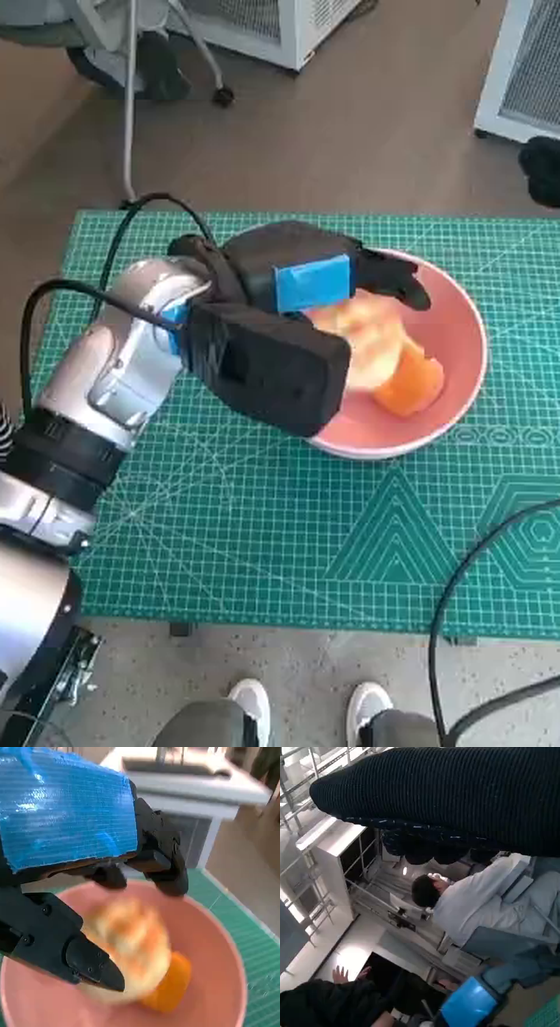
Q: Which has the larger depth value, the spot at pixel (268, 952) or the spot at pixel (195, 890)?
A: The spot at pixel (195, 890)
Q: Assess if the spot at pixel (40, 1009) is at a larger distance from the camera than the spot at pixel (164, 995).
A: No
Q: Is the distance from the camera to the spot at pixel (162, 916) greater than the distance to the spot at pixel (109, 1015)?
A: Yes
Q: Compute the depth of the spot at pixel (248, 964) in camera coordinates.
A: 30.6 cm
